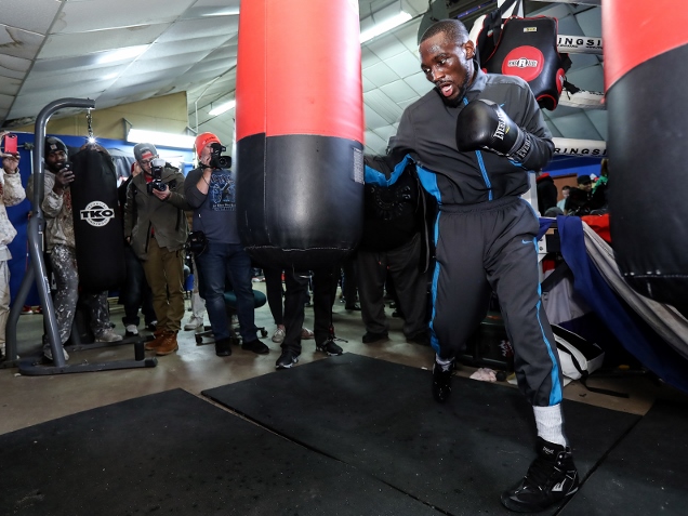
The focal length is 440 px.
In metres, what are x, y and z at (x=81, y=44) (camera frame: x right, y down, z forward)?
(-2.78, -2.26, 4.57)

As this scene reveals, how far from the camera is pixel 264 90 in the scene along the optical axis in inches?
65.7

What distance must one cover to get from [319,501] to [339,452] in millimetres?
338

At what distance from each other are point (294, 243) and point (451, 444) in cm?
102

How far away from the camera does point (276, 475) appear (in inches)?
60.6

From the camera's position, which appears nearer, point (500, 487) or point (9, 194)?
point (500, 487)

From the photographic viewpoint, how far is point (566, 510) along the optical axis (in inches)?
52.9

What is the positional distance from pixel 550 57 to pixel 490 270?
168 centimetres

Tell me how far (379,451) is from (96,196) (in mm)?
2605

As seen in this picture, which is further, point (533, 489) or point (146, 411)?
point (146, 411)

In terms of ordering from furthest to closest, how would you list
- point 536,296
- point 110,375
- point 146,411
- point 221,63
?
point 221,63, point 110,375, point 146,411, point 536,296

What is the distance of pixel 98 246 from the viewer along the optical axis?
3.03m

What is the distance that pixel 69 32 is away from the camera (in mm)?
4130

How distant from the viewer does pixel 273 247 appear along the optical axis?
5.31 feet

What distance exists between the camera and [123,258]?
3.18 metres

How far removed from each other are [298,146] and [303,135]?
0.15 ft

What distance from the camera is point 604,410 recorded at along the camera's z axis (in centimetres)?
209

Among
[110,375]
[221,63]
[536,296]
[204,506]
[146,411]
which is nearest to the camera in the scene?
[204,506]

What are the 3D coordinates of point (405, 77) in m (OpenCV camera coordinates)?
(1.30, -3.85, 9.39)

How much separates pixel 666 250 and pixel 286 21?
1459 mm

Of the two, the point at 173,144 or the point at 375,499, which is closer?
the point at 375,499

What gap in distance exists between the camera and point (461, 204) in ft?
6.11

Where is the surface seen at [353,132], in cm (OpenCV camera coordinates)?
(4, -51, 177)
